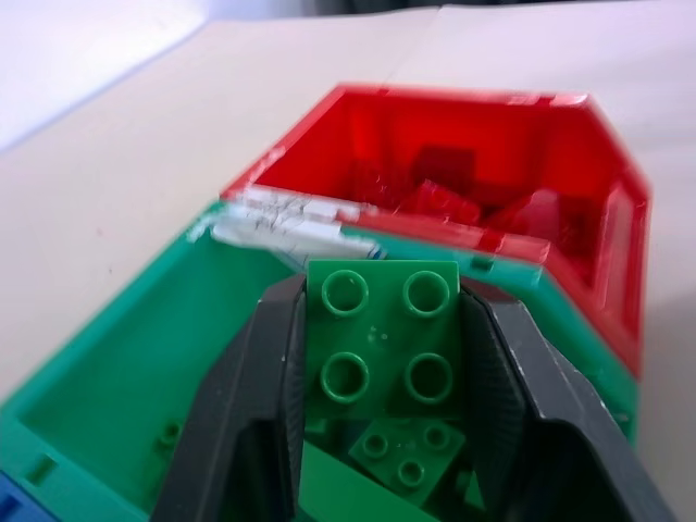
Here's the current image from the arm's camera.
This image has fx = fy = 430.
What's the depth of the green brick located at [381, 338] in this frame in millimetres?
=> around 88 millimetres
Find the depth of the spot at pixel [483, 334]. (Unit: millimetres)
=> around 74 millimetres
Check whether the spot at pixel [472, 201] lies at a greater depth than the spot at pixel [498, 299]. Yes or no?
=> yes
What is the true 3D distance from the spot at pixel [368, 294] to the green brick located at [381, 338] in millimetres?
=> around 10 millimetres
